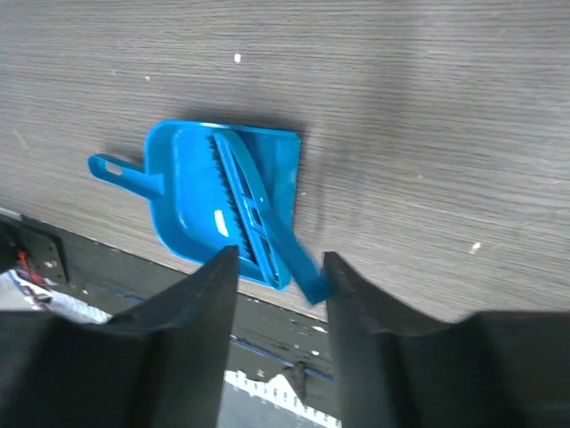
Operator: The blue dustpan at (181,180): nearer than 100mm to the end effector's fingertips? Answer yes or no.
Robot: No.
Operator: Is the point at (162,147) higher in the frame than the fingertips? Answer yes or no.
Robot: Yes.
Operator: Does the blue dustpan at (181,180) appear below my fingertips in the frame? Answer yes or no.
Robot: No.
